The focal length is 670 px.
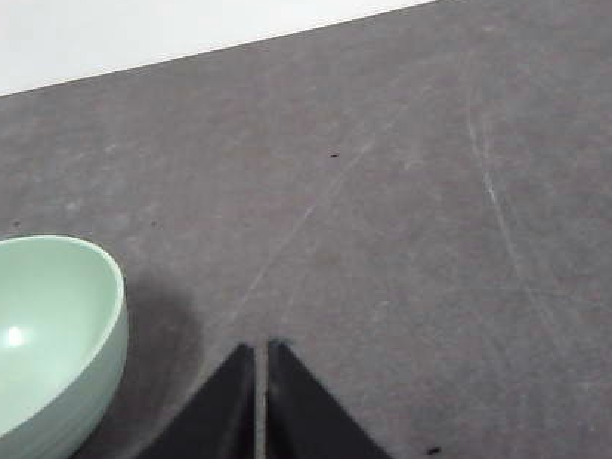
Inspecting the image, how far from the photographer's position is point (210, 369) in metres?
0.31

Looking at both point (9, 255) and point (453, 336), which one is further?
point (9, 255)

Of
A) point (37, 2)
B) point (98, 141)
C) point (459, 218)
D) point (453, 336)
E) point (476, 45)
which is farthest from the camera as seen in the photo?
point (37, 2)

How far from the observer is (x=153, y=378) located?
0.32 m

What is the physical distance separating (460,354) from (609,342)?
60 mm

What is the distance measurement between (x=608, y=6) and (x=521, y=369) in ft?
1.50

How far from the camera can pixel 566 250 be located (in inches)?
13.53

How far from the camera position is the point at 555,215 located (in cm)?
36.9

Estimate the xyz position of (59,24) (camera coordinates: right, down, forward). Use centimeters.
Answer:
(-25.2, -21.0, 66.5)

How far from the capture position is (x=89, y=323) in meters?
0.32

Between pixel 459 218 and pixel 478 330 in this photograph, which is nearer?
pixel 478 330

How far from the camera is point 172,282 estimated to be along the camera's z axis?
372 millimetres

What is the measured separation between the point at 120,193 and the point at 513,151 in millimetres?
266

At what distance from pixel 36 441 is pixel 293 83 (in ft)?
1.36

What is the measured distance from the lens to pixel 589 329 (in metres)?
0.30

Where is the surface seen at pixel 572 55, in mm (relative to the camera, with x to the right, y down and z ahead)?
(209, -137, 539)

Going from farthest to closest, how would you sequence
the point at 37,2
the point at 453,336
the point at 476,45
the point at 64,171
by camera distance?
the point at 37,2 > the point at 476,45 > the point at 64,171 > the point at 453,336

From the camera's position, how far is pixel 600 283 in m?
0.32

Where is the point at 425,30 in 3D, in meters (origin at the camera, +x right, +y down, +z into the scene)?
(0.114, -0.191, 0.646)

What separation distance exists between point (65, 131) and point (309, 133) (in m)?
0.23

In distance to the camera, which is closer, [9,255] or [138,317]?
[9,255]

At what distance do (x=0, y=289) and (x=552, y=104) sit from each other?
14.74 inches

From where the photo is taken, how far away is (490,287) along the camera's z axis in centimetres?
32.9
